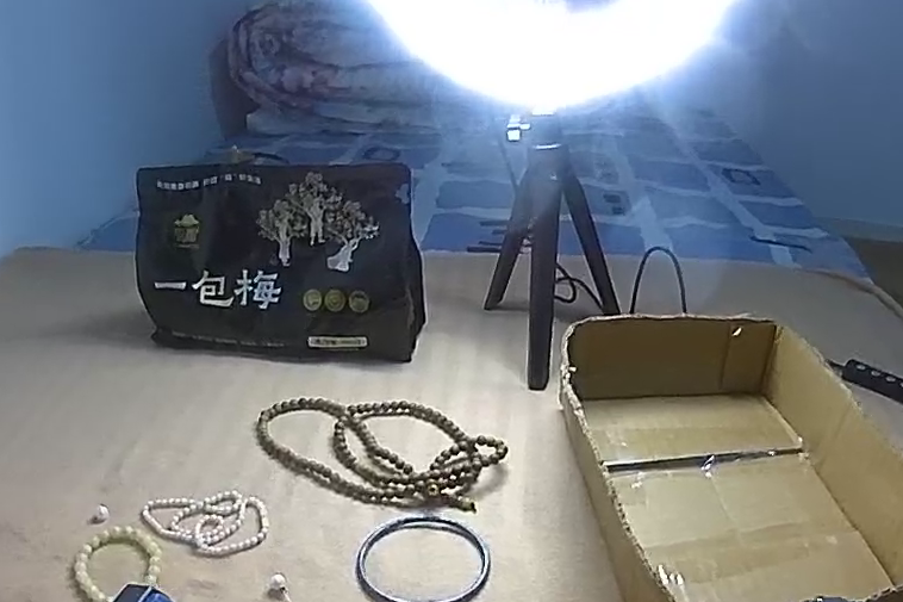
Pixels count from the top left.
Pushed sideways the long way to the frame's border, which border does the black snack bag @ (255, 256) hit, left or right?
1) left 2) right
2
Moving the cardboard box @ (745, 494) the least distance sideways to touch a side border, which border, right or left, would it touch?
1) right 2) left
1
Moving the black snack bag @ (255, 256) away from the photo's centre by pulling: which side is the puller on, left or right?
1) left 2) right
1
